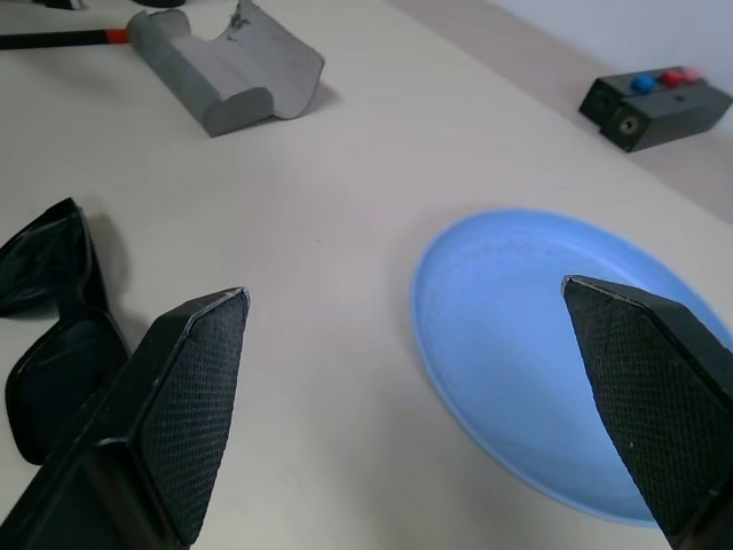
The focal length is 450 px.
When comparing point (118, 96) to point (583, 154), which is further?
point (583, 154)

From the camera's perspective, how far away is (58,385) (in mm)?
185

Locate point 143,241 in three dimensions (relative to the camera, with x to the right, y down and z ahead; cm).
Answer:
(-12.5, -1.9, 25.6)

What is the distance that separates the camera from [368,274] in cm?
27.1

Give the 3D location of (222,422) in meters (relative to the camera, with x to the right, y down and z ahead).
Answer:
(-0.026, 0.027, 0.083)

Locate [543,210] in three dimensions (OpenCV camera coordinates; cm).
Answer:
(14.1, -5.0, 35.1)

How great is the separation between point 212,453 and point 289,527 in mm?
120

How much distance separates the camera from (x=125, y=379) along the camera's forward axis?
62 millimetres

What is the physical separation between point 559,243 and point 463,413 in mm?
159

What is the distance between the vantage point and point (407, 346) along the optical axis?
241 millimetres

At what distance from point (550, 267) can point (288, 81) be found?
265 millimetres

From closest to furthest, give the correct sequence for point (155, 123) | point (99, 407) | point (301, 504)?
point (99, 407) < point (301, 504) < point (155, 123)

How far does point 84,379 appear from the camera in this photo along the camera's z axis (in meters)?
0.188

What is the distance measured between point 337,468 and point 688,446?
0.154 m

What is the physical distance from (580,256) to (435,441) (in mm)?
180

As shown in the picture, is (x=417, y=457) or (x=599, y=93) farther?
(x=599, y=93)

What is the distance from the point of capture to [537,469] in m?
0.199

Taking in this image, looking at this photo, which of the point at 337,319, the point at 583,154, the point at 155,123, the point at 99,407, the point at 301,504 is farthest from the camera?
the point at 583,154

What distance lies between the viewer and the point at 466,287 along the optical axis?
26.9 centimetres

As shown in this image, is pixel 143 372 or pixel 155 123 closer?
pixel 143 372

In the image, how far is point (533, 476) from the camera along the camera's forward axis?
0.194m

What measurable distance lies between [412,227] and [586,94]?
1.211 ft

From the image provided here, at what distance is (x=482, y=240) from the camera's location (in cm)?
29.4
